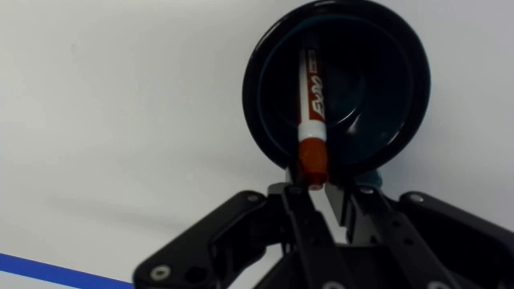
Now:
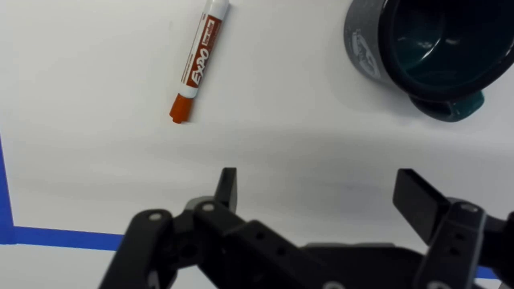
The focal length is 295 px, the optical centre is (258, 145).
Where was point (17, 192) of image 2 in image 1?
out of view
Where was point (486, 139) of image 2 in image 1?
hidden
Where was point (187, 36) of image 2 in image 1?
[90, 62]
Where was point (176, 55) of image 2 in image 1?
[77, 80]
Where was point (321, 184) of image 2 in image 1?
hidden
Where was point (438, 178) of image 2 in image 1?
hidden
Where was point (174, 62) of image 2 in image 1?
[76, 88]
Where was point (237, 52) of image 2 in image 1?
[142, 85]
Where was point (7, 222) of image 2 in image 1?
out of view
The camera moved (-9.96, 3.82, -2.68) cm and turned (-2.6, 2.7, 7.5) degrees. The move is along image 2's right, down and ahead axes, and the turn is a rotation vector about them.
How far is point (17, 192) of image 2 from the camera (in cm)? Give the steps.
Same point in image 1: out of view, so can't triangulate
Estimated depth: about 31.4 cm
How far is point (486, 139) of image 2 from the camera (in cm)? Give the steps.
Same point in image 1: hidden, so can't triangulate
Estimated depth: about 31.7 cm
